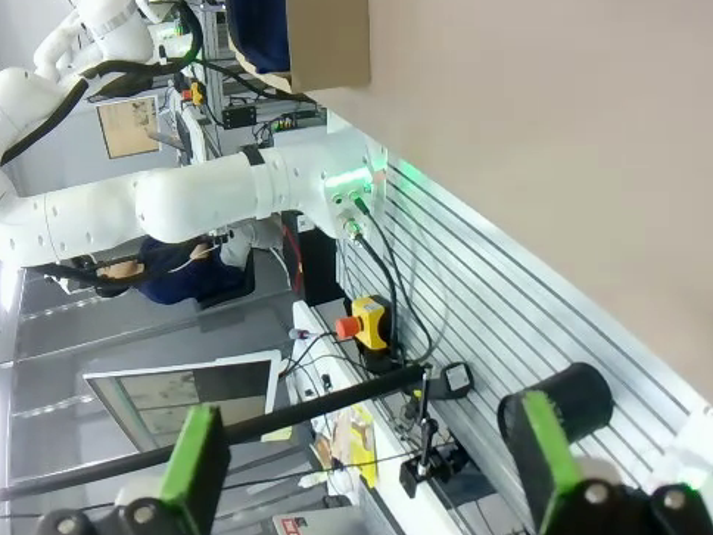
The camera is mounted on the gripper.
more distant of pixel x=669, y=158 / pixel x=156, y=407:
Pixel x=156, y=407
pixel x=531, y=156 camera distance:
343 millimeters
distance from pixel x=441, y=317 to pixel x=535, y=196:
468 millimeters
camera range to pixel x=535, y=196:
349 millimeters
